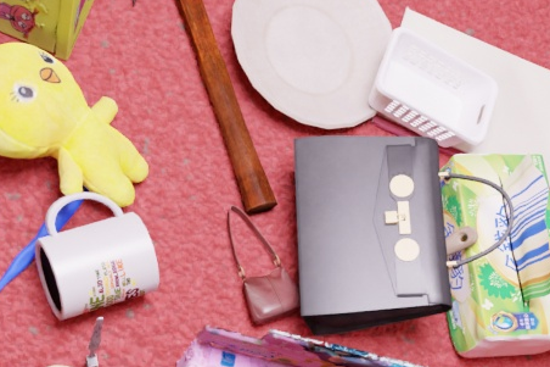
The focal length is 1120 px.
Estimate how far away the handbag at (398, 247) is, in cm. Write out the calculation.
Opposite edges: (387, 136), (387, 324)
True size ≈ 17.5 cm
Size in pixels = 324 - 136 = 188 px
Distance = focal length · true size / size in pixels = 1120 · 17.5 / 188 = 104.3 cm
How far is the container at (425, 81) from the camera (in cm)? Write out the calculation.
Opposite edges: (380, 64), (490, 123)
True size ≈ 12.7 cm
Size in pixels = √((490 - 380)² + (123 - 64)²) = 125 px
Distance = focal length · true size / size in pixels = 1120 · 12.7 / 125 = 113.8 cm
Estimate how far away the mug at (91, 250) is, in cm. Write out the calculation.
Opposite edges: (37, 267), (148, 231)
True size ≈ 10.4 cm
Size in pixels = √((148 - 37)² + (267 - 231)²) = 117 px
Distance = focal length · true size / size in pixels = 1120 · 10.4 / 117 = 99.6 cm
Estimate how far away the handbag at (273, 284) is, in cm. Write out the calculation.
Opposite edges: (236, 206), (269, 321)
True size ≈ 11.4 cm
Size in pixels = √((269 - 236)² + (321 - 206)²) = 120 px
Distance = focal length · true size / size in pixels = 1120 · 11.4 / 120 = 106.4 cm
